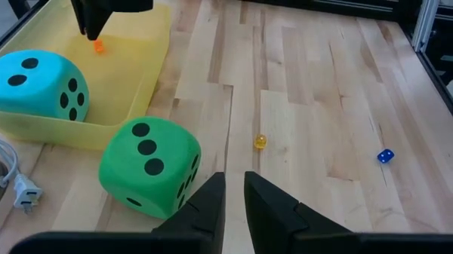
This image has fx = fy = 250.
**How far in front of the end effector tip, along its axis, is the tiny purple die at pixel (386, 154)?**
The tiny purple die at pixel (386, 154) is 0.199 m ahead.

**which direction should the robot hand go, and how much, to face the teal die at pixel (32, 84) straight on**
Move 0.198 m to the left and 0.023 m up.

**distance camera the teal die at pixel (32, 84)**
0.251 m or so.

**To center the gripper on the tiny purple die at pixel (386, 154), go left or right?**
Right, judging by the image.

